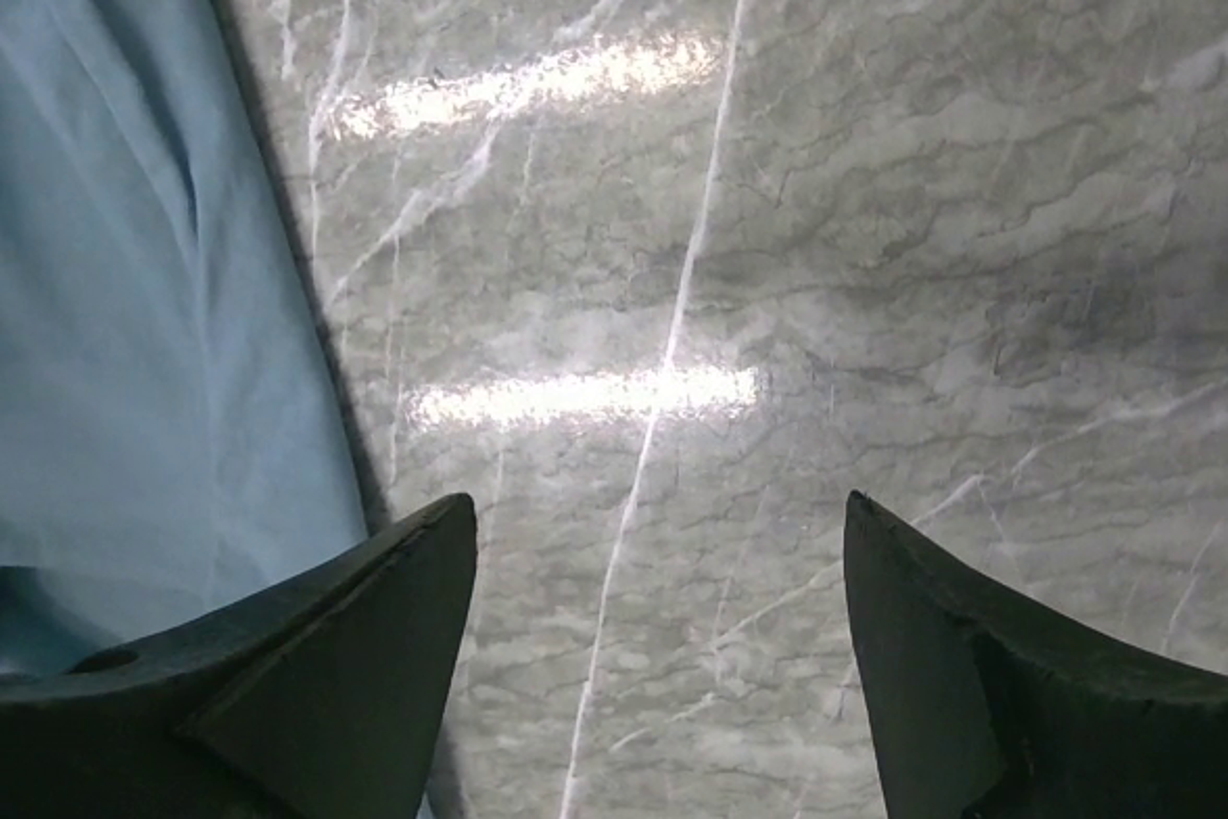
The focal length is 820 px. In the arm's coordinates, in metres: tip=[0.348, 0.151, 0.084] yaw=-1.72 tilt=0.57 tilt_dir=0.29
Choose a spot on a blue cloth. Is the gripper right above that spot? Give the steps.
Blue cloth: at (178, 471)
Going straight down, the gripper lands at: (739, 391)
Offset right in the picture ≈ -0.189 m
Offset up in the picture ≈ -0.044 m
Picture right, in the arm's axes = (cos(yaw), sin(yaw)) = (cos(-1.72), sin(-1.72)) = (-0.149, -0.989)
Picture up, in the arm's axes = (-sin(yaw), cos(yaw)) = (0.989, -0.149)
Move = offset right × picture right + offset up × picture up = -0.189 × (-0.149, -0.989) + (-0.044) × (0.989, -0.149) = (-0.015, 0.193) m
Goal = tip + move = (0.348, 0.151) + (-0.015, 0.193) = (0.333, 0.344) m
Distance to move = √((-0.015)² + 0.193²) = 0.194 m
Lined up (within 0.02 m)? 0.194 ≥ 0.02, so no
